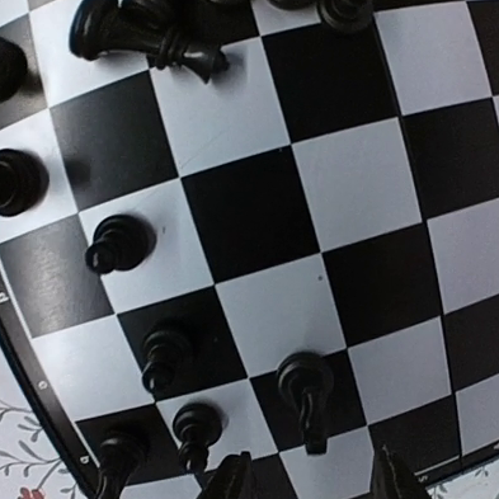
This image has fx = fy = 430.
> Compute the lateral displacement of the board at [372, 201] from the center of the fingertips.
About 1.8cm to the right.
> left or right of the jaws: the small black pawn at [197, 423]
The answer is left.
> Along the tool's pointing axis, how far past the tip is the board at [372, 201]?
5.4cm in the pointing direction.
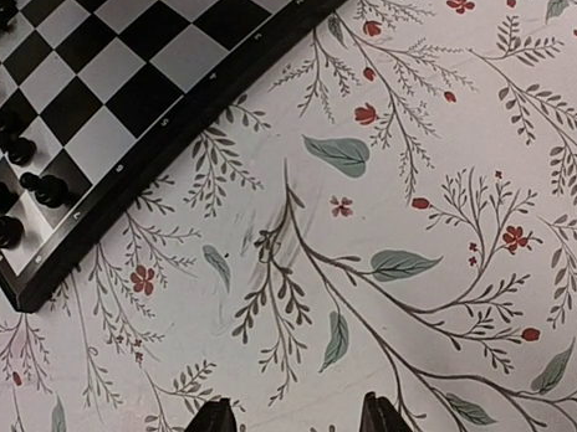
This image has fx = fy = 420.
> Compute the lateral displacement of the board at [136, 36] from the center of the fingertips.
About 8.6cm to the left.
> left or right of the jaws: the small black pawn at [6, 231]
The answer is left.
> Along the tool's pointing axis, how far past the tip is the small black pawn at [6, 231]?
10.1cm in the pointing direction.
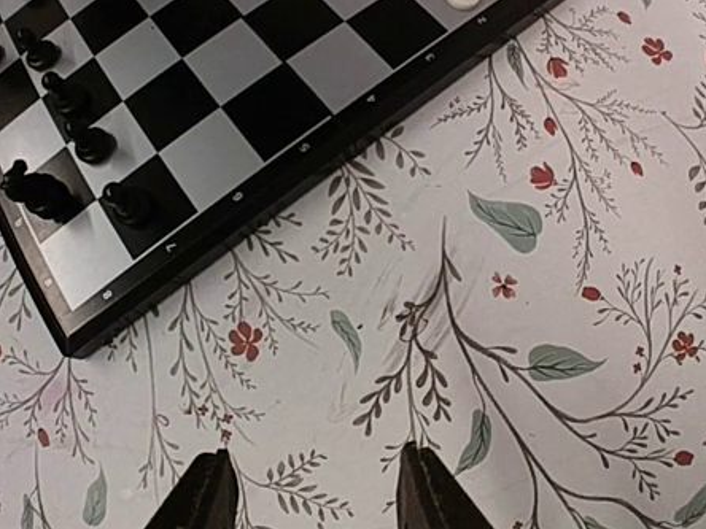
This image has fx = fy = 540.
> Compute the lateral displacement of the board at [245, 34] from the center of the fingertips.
About 2.7cm to the left.
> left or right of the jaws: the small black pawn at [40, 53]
The answer is left.
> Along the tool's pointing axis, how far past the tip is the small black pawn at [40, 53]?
17.4cm in the pointing direction.
